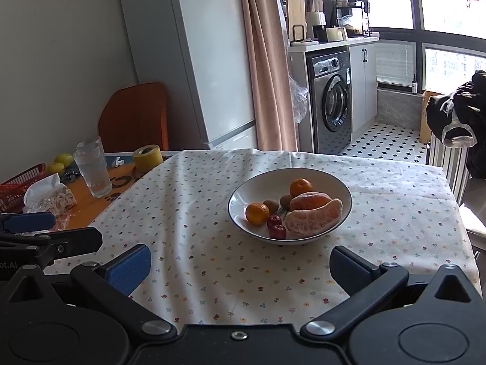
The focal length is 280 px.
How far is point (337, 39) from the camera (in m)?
1.857
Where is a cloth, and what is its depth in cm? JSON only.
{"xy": [212, 273], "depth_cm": 39.1}
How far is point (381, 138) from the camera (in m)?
2.335
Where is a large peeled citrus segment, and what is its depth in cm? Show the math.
Location: (300, 222)
Opposite edges: (286, 227), (341, 212)
Size in the image = √((341 − 286)² + (227 − 212)²) = 57 px
Physical size ≈ 8.7 cm
Distance from the camera = focal length × physical size ÷ size in the image = 280 × 8.7 ÷ 57 = 42.7 cm
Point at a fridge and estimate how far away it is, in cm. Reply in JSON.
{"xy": [184, 15], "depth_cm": 99.7}
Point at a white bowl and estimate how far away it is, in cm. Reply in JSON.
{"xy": [271, 185], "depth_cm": 52.6}
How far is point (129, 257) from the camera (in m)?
0.107
